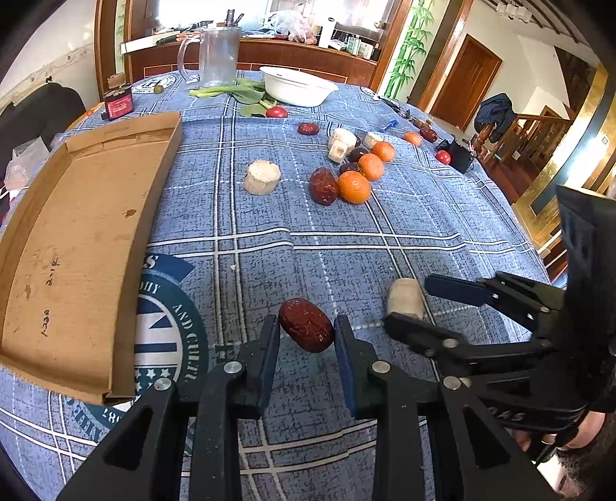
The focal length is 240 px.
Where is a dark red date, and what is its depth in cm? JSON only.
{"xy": [304, 322], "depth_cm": 11.2}
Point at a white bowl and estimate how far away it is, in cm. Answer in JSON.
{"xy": [293, 87], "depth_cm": 31.5}
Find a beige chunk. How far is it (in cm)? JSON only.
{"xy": [261, 178], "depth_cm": 20.6}
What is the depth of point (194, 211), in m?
0.188
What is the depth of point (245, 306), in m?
0.155
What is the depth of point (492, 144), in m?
2.069
